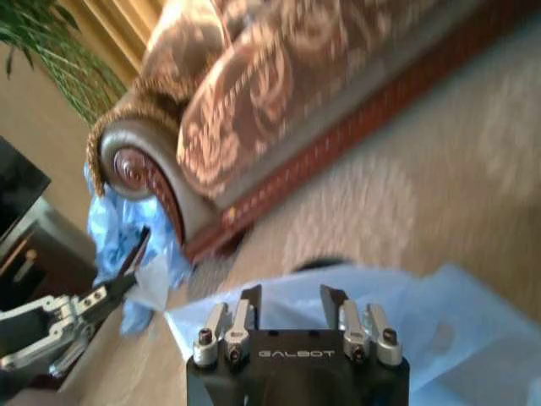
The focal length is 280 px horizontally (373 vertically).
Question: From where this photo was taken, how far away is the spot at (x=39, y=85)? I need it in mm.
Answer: around 2223 millimetres

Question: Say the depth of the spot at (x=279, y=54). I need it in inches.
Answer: around 27.4 inches

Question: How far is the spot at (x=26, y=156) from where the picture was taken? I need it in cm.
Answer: around 196.8 centimetres

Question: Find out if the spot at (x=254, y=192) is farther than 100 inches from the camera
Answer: no

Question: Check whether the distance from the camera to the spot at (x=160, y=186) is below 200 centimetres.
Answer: yes

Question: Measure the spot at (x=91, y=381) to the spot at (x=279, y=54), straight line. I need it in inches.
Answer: around 64.5 inches

